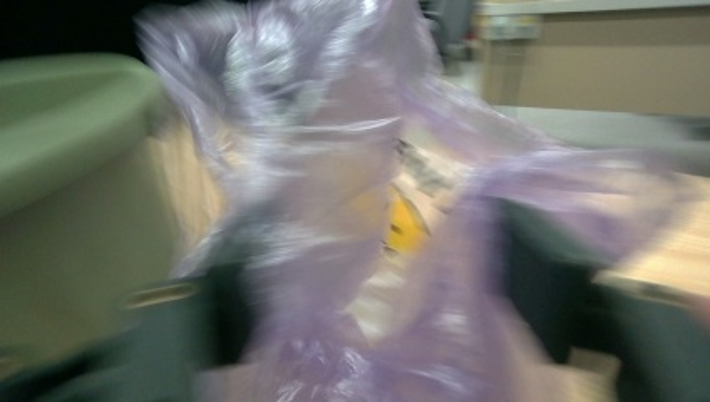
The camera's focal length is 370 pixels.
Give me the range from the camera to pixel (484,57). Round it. 5 ft
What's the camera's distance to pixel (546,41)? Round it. 4 ft
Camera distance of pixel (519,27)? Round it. 4 ft
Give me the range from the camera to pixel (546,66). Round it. 4 ft
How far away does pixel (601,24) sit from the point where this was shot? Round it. 4 ft
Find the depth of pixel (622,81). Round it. 4 ft
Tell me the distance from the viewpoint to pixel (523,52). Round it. 5 ft
